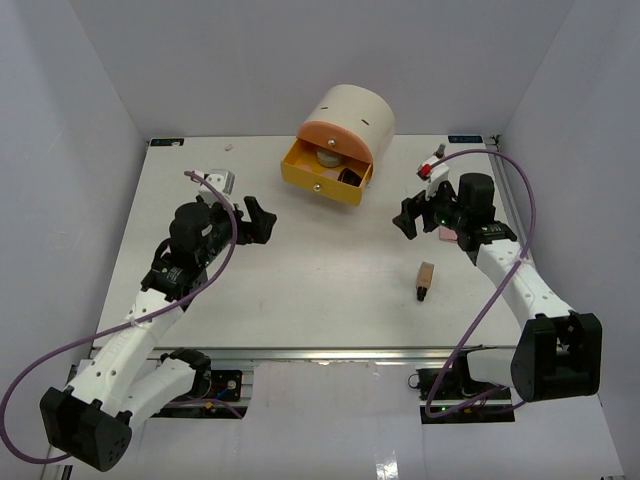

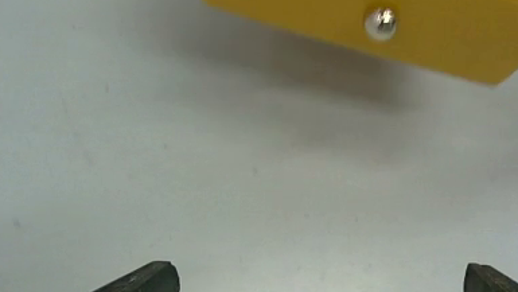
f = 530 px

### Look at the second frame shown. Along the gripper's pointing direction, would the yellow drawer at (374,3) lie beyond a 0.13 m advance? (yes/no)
yes

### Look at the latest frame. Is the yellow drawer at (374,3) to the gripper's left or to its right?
right

